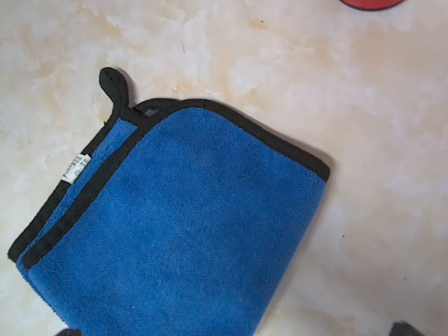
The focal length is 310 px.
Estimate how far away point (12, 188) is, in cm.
25.6
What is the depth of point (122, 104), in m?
0.256
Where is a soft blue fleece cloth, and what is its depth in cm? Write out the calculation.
Position in the image: (162, 272)
Edges: (113, 174), (257, 324)
Apparent size = √((257 - 113)² + (324 - 174)²) = 208 px
Physical size ≈ 13.7 cm
Depth = focal length · physical size / apparent size = 310 · 13.7 / 208 = 20.4 cm
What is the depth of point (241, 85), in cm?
26.0
